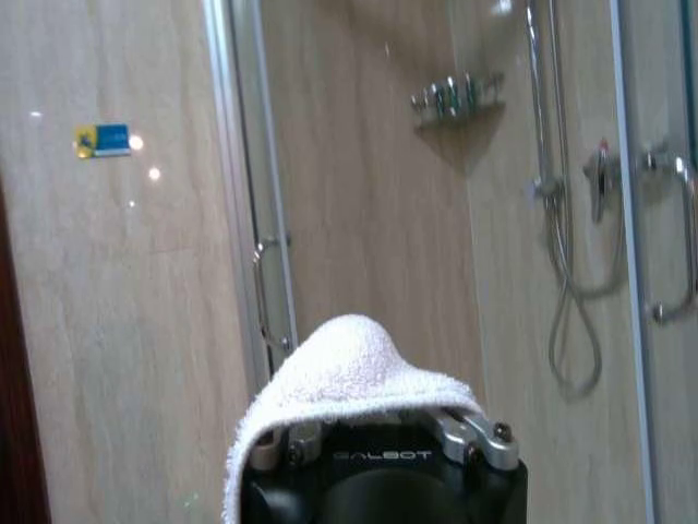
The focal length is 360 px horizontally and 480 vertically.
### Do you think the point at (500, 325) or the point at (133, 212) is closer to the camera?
the point at (133, 212)

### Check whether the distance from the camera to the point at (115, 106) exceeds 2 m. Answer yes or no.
no

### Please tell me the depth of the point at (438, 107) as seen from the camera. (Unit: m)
1.239 m

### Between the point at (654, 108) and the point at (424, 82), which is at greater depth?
the point at (424, 82)

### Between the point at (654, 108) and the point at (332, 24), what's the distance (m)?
0.974 m

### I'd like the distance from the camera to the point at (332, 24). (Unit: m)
1.170 m

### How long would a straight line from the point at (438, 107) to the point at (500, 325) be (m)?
0.608 m

